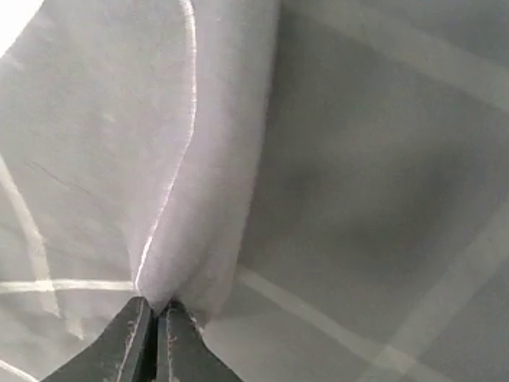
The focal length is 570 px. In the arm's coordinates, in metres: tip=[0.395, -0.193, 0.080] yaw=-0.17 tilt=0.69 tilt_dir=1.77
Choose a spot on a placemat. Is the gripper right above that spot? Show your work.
Placemat: at (417, 107)
Going straight down, the gripper lands at: (176, 292)
Error right in the image ≈ 0.064 m
Error up in the image ≈ 0.053 m
Image right, in the arm's axes = (cos(yaw), sin(yaw)) = (cos(-0.17), sin(-0.17)) = (0.986, -0.169)
Image up, in the arm's axes = (-sin(yaw), cos(yaw)) = (0.169, 0.986)
Move = error right × image right + error up × image up = 0.064 × (0.986, -0.169) + 0.053 × (0.169, 0.986) = (0.072, 0.041) m
New position = tip + move = (0.395, -0.193) + (0.072, 0.041) = (0.467, -0.152) m
Length of the move = √(0.072² + 0.041²) = 0.083 m
Lined up (within 0.02 m)? 0.083 ≥ 0.02, so no
